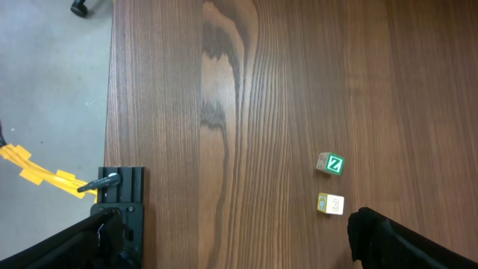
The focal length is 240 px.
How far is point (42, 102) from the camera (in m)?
0.361
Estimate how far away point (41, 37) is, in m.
0.371
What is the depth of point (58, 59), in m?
0.372
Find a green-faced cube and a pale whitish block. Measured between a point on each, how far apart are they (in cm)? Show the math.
Green-faced cube: pixel (331, 161), depth ≈ 39.9 cm
Pale whitish block: pixel (331, 202), depth ≈ 39.2 cm
Offset across the image ≈ 6.6 cm
Depth offset = 39.9 - 39.2 = 0.7 cm
Distance = √(offset across the image² + depth offset²) = √(6.6² + 0.7²) = 6.6 cm
